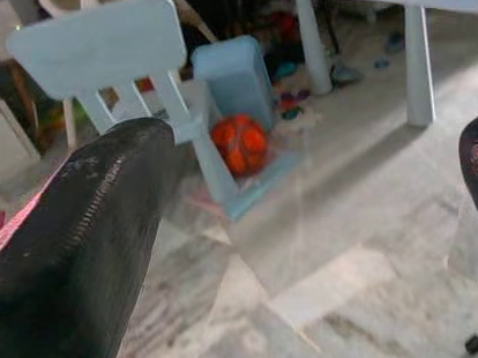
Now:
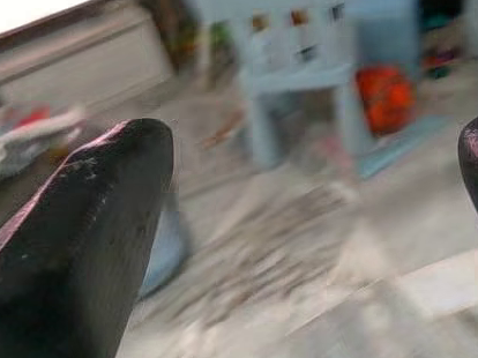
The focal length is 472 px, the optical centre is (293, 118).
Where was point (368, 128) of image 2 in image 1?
[230, 174]
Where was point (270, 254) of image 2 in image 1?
[151, 309]
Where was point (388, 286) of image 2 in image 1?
[262, 311]
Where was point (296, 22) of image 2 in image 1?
[144, 89]
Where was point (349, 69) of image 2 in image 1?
[201, 124]
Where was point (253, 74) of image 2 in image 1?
hidden
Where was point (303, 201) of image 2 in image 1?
[179, 253]
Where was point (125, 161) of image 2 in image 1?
on the gripper
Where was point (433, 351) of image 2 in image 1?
out of view
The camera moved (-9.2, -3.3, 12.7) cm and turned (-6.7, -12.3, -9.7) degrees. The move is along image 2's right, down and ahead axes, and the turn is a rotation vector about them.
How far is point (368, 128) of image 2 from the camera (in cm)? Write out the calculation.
In image 1: (230, 174)
Lens distortion: small
Without the rotation = (230, 174) rotated by (6.7, 12.3, 9.7) degrees = (328, 116)
Parallax in x = 328 − 368 = -40 px
Pixels from centre = 328 − 293 = 35 px
Depth = (focal length × move right − pixels from centre × move ahead) ÷ parallax = (472 × (-9.2) − 35 × 12.7) ÷ (-40) = (-4342.4 − 444.5) ÷ (-40) = -4786.9 ÷ (-40) = 119.7 cm
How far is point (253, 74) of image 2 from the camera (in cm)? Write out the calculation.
In image 1: hidden, so can't triangulate
Estimated depth ≈ 111.0 cm
